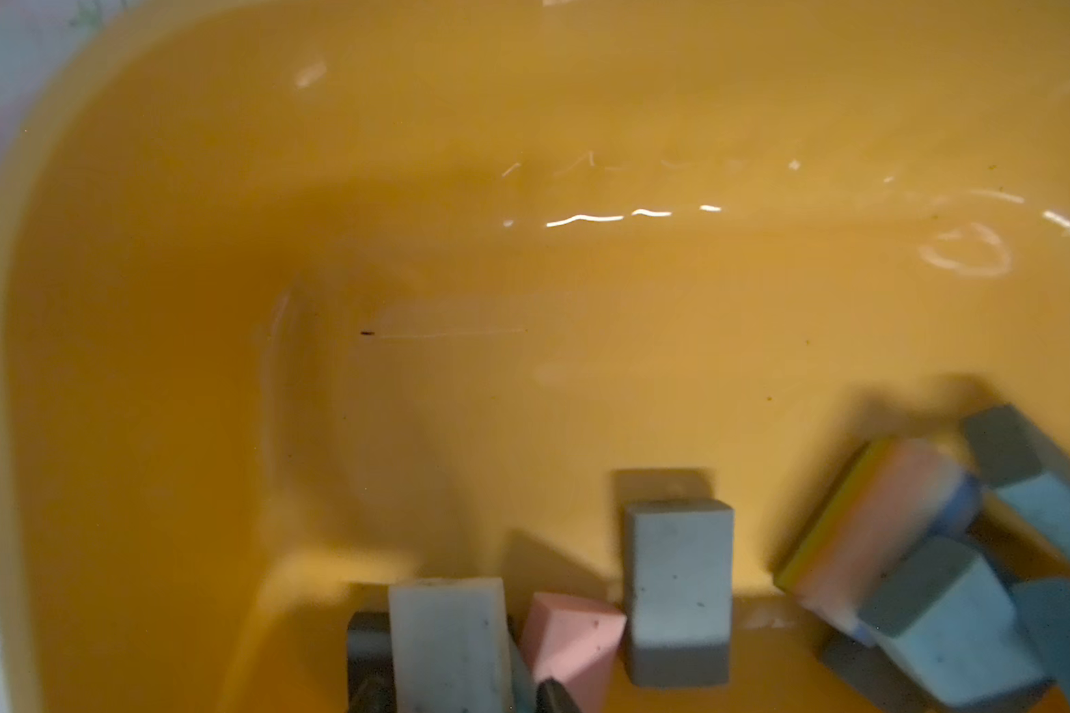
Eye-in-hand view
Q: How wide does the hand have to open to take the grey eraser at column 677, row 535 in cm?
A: The grey eraser at column 677, row 535: about 2.5 centimetres.
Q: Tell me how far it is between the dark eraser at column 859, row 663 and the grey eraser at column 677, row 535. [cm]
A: It comes to 5.7 centimetres.
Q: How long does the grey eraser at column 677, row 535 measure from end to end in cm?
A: About 4.4 centimetres, I think.
